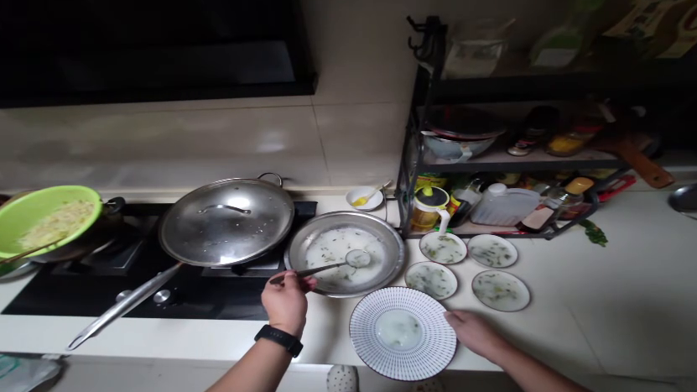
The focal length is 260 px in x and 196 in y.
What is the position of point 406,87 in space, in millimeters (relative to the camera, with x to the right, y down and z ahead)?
(113, -275, 514)

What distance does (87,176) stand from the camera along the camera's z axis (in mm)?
927

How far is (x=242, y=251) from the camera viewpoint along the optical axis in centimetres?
55.3

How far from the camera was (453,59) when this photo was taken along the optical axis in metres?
0.385

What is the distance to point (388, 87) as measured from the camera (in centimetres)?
51.8

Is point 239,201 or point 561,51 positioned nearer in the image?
point 561,51

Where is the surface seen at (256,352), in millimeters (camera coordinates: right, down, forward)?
(-127, 286, 341)

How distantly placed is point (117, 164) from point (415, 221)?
1115 mm

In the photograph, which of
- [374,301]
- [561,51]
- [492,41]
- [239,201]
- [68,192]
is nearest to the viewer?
[492,41]

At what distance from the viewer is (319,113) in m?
1.031

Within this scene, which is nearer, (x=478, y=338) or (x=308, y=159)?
(x=478, y=338)

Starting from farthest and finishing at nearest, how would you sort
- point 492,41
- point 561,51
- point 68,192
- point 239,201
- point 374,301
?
point 68,192, point 239,201, point 374,301, point 561,51, point 492,41

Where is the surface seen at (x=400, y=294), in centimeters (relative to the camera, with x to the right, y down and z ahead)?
(11.7, 29.0, 56.4)

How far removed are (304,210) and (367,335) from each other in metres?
0.490

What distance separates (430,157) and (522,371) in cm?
46.1

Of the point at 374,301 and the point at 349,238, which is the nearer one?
the point at 374,301

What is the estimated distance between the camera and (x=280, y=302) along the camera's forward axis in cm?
40.9

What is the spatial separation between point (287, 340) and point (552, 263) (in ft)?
2.182

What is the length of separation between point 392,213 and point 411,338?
16.68 inches

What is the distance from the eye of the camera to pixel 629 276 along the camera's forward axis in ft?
2.057

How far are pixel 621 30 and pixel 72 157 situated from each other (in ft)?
5.056

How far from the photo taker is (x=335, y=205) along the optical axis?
0.813 metres

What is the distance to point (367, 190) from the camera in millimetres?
807
